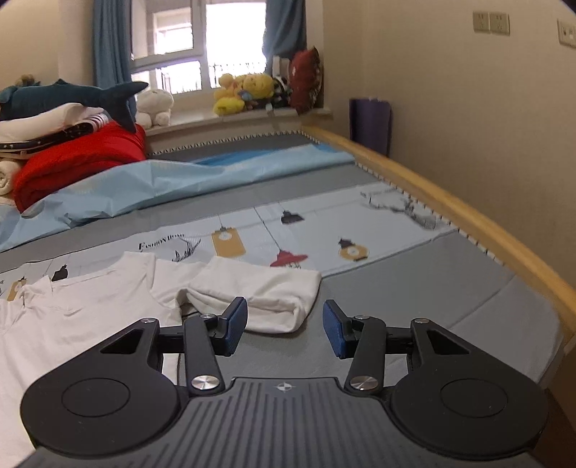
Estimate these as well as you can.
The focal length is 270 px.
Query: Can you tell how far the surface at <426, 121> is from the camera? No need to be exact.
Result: Its depth is about 101 centimetres.
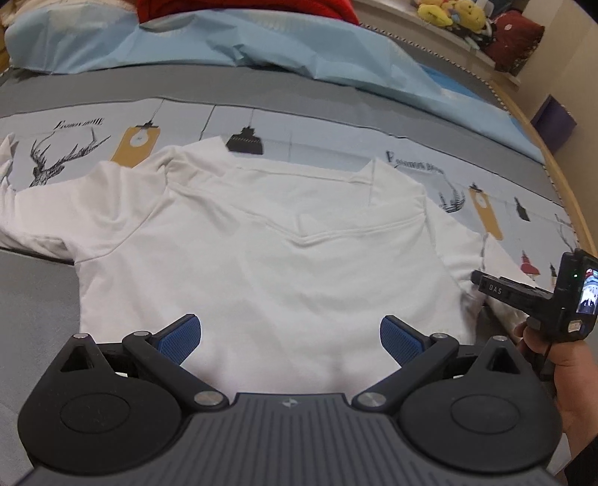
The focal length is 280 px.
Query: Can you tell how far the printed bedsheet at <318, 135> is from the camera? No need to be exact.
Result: Its depth is about 42 centimetres.
